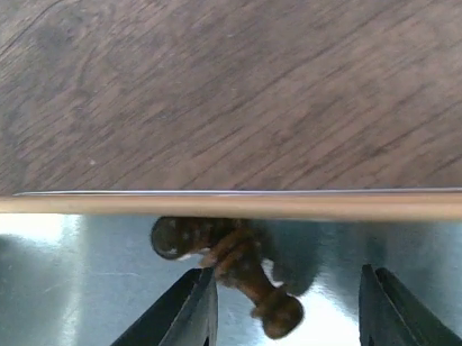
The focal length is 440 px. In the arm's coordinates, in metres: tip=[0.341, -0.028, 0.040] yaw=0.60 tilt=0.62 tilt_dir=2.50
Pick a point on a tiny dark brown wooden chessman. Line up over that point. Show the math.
Tiny dark brown wooden chessman: pixel (228, 244)
Going straight down, the gripper lands at: (305, 277)
Error right in the picture ≈ -0.017 m
Error up in the picture ≈ 0.009 m
Picture right, in the arm's axes = (cos(yaw), sin(yaw)) = (cos(0.60), sin(0.60)) = (0.825, 0.565)
Picture up, in the arm's axes = (-sin(yaw), cos(yaw)) = (-0.565, 0.825)
Move = error right × picture right + error up × picture up = -0.017 × (0.825, 0.565) + 0.009 × (-0.565, 0.825) = (-0.019, -0.002) m
New position = tip + move = (0.341, -0.028) + (-0.019, -0.002) = (0.322, -0.030) m
Distance to move = √((-0.019)² + (-0.002)²) = 0.019 m
Already lined up (within 0.02 m)? 0.019 < 0.02, so yes
